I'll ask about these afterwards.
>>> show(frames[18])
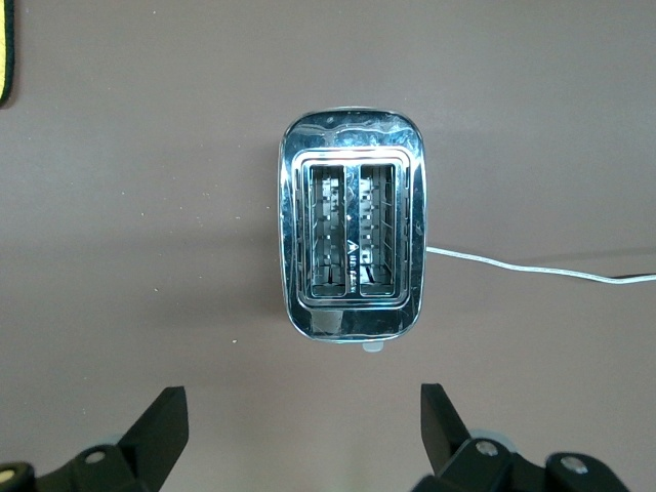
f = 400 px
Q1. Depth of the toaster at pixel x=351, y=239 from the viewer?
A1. ~41.4 cm

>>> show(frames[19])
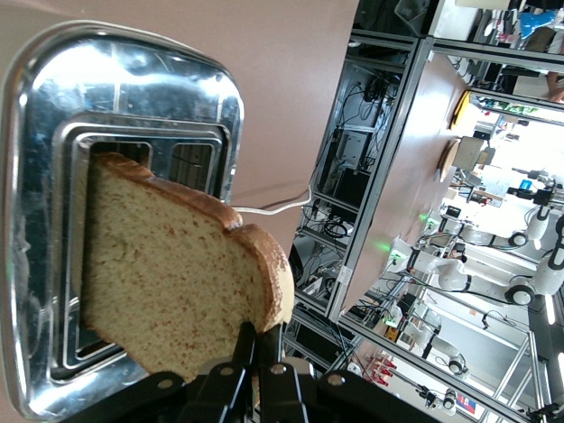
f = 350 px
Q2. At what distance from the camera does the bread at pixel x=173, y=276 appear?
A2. ~17.3 cm

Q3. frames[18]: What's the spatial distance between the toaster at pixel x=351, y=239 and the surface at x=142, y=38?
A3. ~42.5 cm

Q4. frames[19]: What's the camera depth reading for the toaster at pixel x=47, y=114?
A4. ~14.9 cm

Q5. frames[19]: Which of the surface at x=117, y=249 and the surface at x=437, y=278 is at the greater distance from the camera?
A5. the surface at x=437, y=278

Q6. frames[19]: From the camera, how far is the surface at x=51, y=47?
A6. ~14.5 cm

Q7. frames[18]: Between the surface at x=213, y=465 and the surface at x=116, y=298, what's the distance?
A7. ~32.3 cm

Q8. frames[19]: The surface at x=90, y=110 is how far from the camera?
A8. ~16.2 cm

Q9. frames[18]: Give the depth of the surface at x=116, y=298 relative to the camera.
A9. ~61.5 cm

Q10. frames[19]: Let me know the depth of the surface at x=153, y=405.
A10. ~10.0 cm

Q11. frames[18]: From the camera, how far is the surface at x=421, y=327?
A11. ~61.8 cm

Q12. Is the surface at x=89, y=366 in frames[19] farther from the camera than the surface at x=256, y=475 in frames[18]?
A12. no

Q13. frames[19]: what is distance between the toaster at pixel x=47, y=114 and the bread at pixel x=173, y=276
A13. ~9.1 cm

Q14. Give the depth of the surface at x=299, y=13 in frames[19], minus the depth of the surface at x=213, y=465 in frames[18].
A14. -12.8 cm

